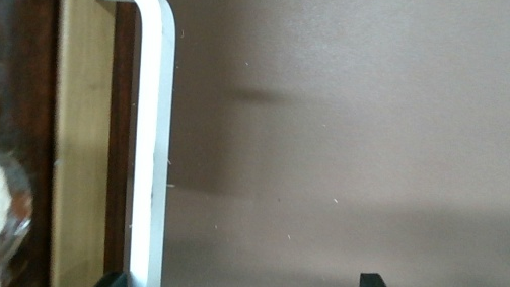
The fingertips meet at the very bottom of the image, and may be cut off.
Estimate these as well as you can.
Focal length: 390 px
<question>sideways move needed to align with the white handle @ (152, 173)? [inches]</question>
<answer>left 1.3</answer>
